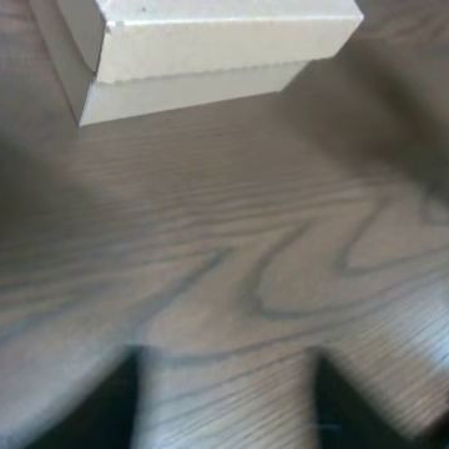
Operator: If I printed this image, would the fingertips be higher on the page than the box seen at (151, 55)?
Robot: no
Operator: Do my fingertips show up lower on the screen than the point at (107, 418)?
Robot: no
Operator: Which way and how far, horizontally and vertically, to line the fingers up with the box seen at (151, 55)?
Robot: 4.0 centimeters left / 5.8 centimeters up
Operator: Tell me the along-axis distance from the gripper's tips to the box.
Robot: 16.9 centimeters
